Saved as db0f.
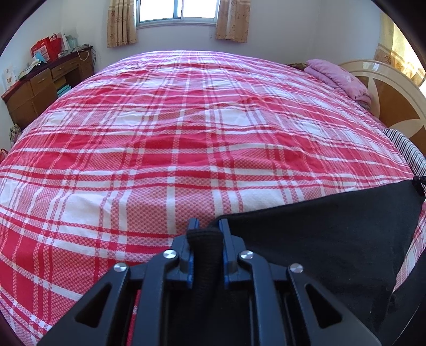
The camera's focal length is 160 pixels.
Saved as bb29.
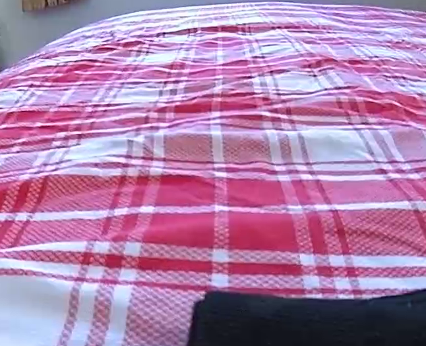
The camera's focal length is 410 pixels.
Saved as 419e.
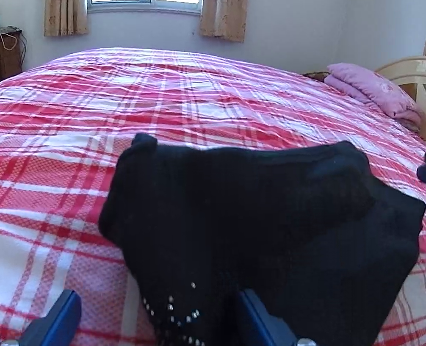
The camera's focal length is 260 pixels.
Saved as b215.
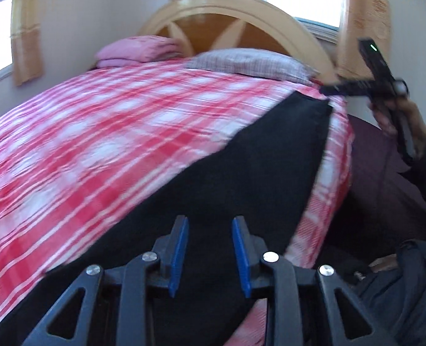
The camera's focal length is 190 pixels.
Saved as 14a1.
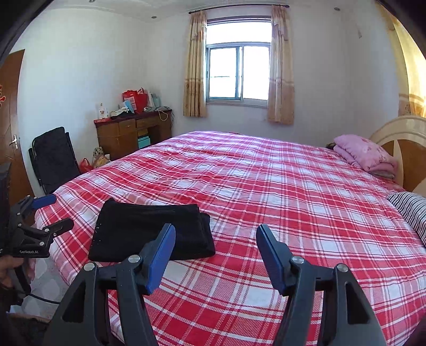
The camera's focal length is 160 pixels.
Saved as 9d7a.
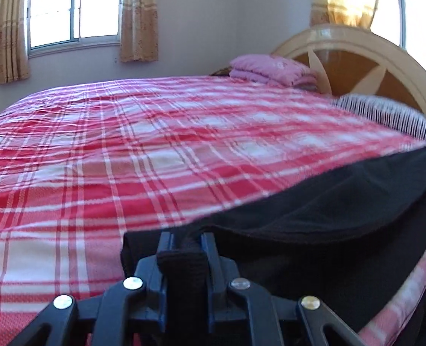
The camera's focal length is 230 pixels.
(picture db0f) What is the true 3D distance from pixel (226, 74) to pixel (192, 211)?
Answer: 17.9 in
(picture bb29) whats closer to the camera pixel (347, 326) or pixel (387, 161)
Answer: Pixel (347, 326)
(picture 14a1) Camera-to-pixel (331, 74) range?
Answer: 55.5 in
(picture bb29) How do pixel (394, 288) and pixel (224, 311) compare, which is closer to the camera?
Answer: Pixel (224, 311)
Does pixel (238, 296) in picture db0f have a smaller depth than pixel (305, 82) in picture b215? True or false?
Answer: True
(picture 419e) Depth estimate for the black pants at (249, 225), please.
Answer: 5.2 in
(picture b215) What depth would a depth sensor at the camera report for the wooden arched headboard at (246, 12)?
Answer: 32.2 in
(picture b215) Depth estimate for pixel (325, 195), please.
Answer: 9.0 in
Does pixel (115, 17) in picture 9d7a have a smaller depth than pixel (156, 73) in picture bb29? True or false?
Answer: False
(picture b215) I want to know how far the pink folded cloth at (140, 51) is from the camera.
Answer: 37.4 in
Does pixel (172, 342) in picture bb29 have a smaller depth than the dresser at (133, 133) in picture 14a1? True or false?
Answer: True
